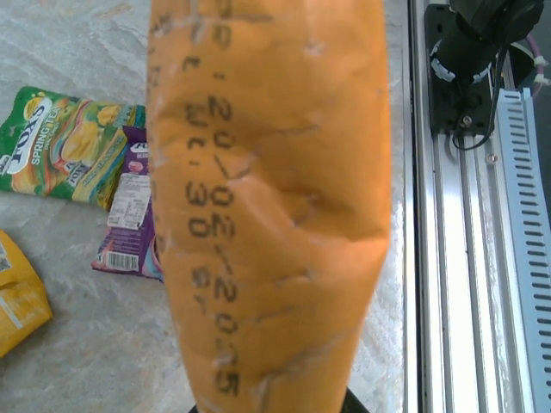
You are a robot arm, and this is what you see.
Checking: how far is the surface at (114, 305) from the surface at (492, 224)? 40.0 cm
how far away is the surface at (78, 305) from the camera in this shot 33.7 cm
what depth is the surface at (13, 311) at 31.3 cm
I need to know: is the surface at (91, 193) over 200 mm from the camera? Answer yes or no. yes
